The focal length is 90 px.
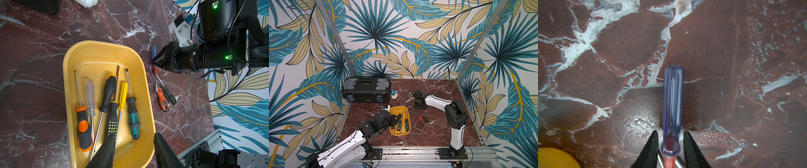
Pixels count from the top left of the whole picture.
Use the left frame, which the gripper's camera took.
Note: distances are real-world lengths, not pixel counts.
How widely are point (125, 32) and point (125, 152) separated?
319mm

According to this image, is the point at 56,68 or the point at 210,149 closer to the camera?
the point at 56,68

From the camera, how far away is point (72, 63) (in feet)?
0.596

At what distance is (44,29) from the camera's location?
18.9 centimetres

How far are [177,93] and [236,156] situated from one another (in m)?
0.252

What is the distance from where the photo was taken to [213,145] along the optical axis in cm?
50.9

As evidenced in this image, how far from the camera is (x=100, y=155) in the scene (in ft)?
0.215

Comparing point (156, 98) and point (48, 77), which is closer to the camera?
point (48, 77)

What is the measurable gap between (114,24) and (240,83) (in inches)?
28.21

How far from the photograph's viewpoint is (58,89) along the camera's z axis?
18.6 centimetres

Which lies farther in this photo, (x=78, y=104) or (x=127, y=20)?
(x=127, y=20)

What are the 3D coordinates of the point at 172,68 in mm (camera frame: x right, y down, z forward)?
(95, -36, 238)

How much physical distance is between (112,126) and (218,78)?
0.723 metres

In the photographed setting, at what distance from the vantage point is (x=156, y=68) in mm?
337

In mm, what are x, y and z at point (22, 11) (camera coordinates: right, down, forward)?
(-209, -126, 176)

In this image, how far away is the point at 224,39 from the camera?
0.570 feet

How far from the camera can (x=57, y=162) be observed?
0.169m
